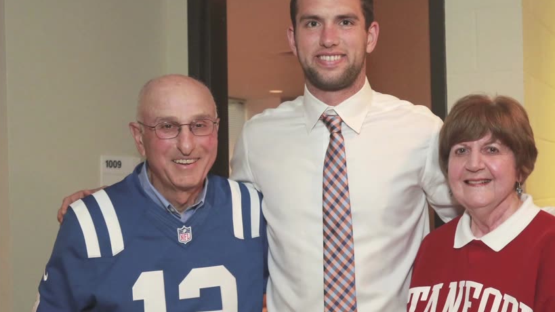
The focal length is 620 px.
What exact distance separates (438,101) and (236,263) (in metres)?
1.16

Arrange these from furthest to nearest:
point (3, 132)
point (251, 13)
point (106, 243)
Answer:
1. point (251, 13)
2. point (3, 132)
3. point (106, 243)

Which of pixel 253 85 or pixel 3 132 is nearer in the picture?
pixel 3 132

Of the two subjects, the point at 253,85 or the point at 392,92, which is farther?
the point at 253,85

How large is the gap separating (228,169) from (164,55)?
0.67m

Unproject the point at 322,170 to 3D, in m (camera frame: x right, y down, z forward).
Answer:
(0.13, 0.04, 1.80)

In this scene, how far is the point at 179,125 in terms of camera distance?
174 centimetres

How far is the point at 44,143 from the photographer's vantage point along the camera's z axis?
2.42m

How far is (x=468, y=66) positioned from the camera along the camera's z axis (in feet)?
7.94

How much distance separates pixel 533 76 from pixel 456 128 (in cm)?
116

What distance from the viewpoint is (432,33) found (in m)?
2.50

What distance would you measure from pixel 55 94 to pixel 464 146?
1617 mm

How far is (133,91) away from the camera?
2.93 meters

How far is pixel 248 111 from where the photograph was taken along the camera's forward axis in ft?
41.1

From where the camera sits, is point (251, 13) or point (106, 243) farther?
point (251, 13)

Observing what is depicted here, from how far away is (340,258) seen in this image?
1.71 metres

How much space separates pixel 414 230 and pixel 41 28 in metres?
1.58

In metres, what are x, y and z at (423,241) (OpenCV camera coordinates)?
(0.41, 0.24, 1.73)

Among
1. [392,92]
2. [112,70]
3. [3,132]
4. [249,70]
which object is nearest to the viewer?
[3,132]

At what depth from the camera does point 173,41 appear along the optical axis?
3.13m

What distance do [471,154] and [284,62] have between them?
281 inches

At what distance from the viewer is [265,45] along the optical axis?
7.36 m

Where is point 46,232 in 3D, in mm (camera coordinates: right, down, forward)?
(-853, 285, 2397)
